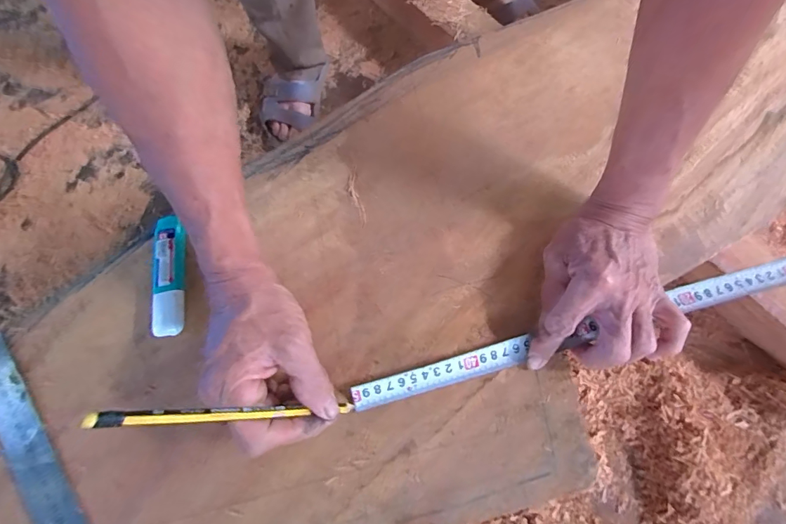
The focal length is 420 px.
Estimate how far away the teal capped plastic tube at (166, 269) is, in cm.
36.4
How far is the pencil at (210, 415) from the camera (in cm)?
27.0
